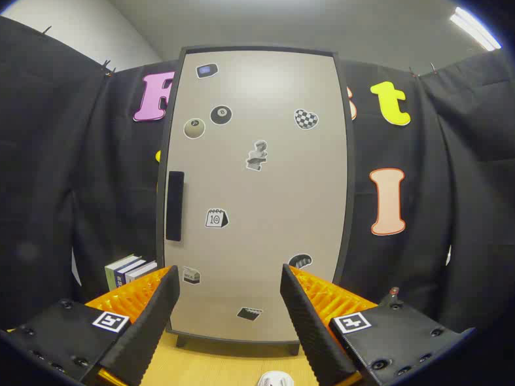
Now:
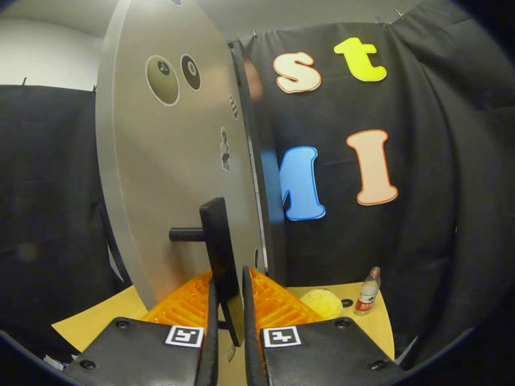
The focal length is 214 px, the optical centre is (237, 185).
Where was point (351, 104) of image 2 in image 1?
[378, 142]
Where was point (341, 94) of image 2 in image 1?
[370, 131]
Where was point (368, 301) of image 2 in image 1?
hidden
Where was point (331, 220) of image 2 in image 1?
hidden
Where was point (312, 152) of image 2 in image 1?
hidden
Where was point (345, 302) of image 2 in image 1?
hidden
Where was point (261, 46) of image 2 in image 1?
hidden
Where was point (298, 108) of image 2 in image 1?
hidden
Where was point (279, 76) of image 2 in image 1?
hidden
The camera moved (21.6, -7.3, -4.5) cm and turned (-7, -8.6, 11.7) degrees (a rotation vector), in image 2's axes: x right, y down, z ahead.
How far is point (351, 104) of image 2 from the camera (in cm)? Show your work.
Match in image 1: (378, 142)
Lens distortion: too large to triangulate
Depth ≈ 67.7 cm
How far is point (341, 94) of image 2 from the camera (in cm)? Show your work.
Match in image 1: (370, 131)
Lens distortion: too large to triangulate
Depth ≈ 68.9 cm
